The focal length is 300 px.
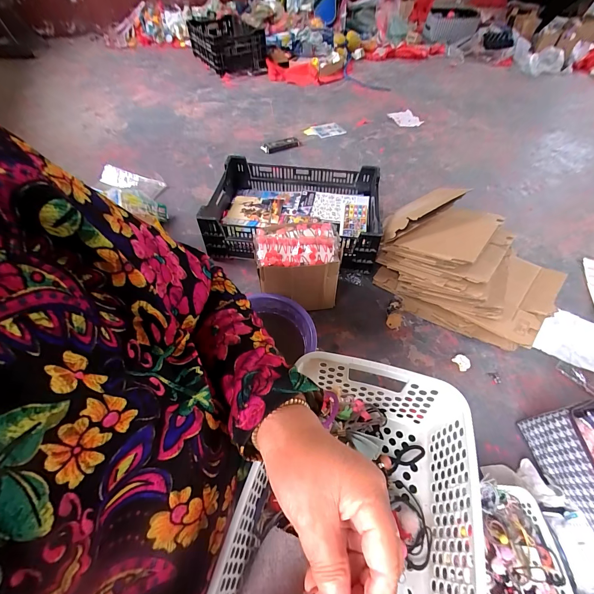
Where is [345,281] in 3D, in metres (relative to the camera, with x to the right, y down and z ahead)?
(0.170, -0.054, 1.059)

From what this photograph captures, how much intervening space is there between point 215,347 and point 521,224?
1465 mm

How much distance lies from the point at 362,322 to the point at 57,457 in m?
0.84

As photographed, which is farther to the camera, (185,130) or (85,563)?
(185,130)

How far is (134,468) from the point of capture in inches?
7.03

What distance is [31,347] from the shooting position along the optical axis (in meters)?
0.15

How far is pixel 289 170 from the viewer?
1.23m

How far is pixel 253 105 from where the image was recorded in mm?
2094

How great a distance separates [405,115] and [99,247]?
6.910ft

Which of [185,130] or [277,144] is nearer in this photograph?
[277,144]

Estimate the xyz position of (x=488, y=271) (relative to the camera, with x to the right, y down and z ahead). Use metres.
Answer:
(0.527, -0.069, 0.828)

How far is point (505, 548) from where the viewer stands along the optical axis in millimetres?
540

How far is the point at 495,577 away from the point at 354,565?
564mm

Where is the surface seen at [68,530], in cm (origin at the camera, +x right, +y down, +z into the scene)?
(-10.9, 11.1, 14.3)

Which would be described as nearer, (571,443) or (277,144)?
(571,443)

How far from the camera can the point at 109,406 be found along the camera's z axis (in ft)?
0.55

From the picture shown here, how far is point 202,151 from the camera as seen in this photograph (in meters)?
1.62

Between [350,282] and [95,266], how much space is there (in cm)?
93.5

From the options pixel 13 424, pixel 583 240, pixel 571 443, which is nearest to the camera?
pixel 13 424

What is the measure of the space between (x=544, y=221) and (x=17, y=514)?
167.9 cm

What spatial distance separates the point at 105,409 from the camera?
16.5 cm

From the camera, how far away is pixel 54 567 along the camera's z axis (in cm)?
13.7

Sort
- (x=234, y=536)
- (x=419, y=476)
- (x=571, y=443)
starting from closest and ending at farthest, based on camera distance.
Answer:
(x=234, y=536) → (x=419, y=476) → (x=571, y=443)
